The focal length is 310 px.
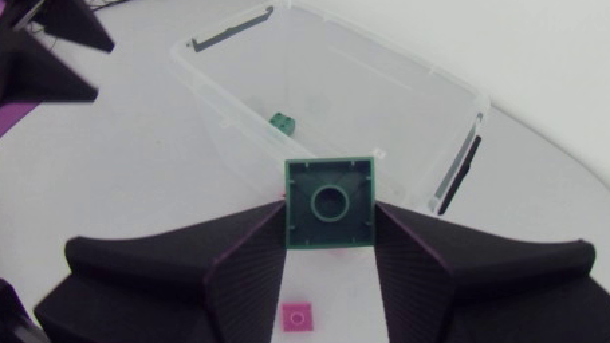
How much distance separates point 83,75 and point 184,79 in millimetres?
457

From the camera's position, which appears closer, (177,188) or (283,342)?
(283,342)

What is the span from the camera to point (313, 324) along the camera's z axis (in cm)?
27.4

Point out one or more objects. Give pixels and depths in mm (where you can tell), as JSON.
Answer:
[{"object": "clear plastic box", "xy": [374, 50]}, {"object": "square green plastic brick", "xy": [330, 202], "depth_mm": 108}, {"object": "small green brick", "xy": [280, 121]}]

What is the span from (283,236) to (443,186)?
0.14m

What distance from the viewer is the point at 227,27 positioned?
309mm

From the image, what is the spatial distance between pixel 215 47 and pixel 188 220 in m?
0.21

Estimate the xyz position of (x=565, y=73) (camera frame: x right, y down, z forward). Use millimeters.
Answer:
(455, -156, 369)

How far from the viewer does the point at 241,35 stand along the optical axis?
32.8 centimetres

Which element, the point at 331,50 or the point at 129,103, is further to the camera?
the point at 129,103

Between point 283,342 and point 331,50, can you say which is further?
point 331,50

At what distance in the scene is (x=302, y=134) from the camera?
0.44 metres

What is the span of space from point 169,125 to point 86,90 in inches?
11.32

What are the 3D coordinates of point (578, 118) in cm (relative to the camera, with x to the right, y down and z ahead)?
(51.3, -7.9, 39.7)

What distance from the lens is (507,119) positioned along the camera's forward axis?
1.617 feet

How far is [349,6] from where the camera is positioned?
585mm

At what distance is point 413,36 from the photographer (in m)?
0.54

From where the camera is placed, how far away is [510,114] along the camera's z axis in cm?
50.4
